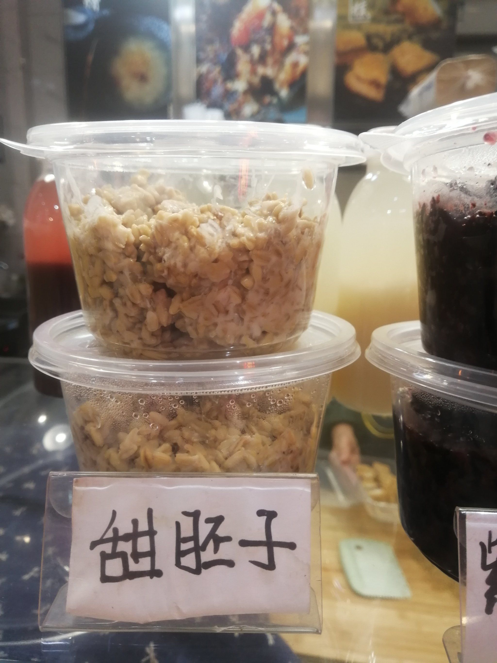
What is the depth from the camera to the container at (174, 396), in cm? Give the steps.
Opposite edges: (28, 357), (357, 357)
Physical size across the view ≈ 13.4 cm
Apparent size = 357 − 28 = 329 px
Focal length ≈ 520 px
Distance from the camera = focal length × physical size ÷ apparent size = 520 × 13.4 ÷ 329 = 21.2 cm
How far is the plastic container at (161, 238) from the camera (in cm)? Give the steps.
Opposite edges: (2, 143), (360, 143)
Physical size across the view ≈ 14.4 cm
Apparent size = 360 − 2 = 358 px
Distance from the camera = focal length × physical size ÷ apparent size = 520 × 14.4 ÷ 358 = 20.9 cm
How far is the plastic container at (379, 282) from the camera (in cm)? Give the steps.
Opposite edges: (374, 149), (359, 412)
Physical size across the view ≈ 16.9 cm
Apparent size = √((374 − 359)² + (412 − 149)²) = 263 px
Distance from the camera = focal length × physical size ÷ apparent size = 520 × 16.9 ÷ 263 = 33.4 cm
